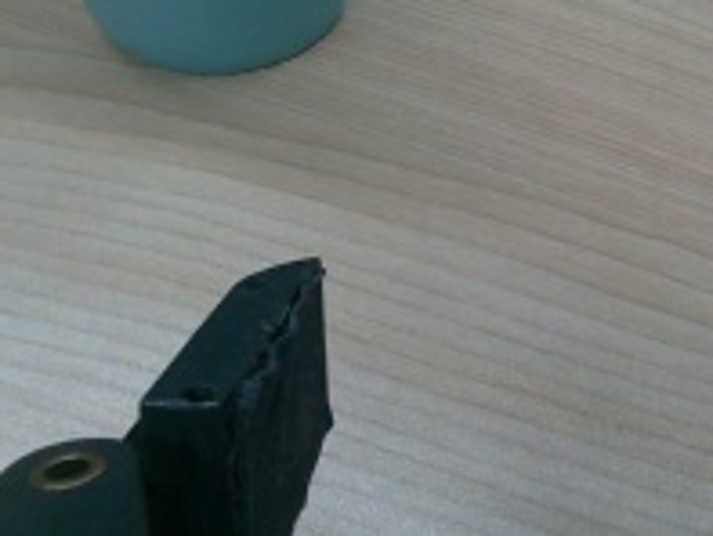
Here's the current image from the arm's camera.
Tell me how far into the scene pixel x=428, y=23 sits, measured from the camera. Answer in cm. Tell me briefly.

Estimated at 22 centimeters.

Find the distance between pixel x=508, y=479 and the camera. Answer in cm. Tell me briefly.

Around 15 centimeters.

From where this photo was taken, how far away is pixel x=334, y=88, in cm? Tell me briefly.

Around 21 centimeters.

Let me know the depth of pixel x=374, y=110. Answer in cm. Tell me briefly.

I'd estimate 20 centimeters.

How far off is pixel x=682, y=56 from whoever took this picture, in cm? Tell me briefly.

Its depth is about 21 centimeters.

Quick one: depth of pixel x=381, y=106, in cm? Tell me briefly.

Somewhere near 20 centimeters.

